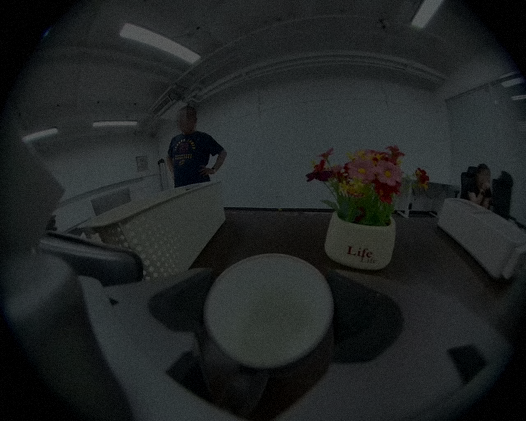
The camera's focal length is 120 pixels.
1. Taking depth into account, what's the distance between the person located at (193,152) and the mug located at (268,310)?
Close to 4.3 feet.
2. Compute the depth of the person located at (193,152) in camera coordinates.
The camera is 3.3 feet from the person located at (193,152).
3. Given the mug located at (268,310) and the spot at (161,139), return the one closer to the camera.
The mug located at (268,310), it seems.
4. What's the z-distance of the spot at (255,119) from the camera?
7.1 feet or so.
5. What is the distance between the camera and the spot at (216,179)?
9.7 feet, roughly.
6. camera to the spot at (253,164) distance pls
Approximately 8.2 feet.
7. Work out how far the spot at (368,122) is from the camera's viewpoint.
The camera is 5.0 feet from the spot at (368,122).
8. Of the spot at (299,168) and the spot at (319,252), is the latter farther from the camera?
no
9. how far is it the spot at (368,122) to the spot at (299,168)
About 5.0 feet.
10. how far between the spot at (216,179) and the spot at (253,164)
It comes to 3.7 feet.
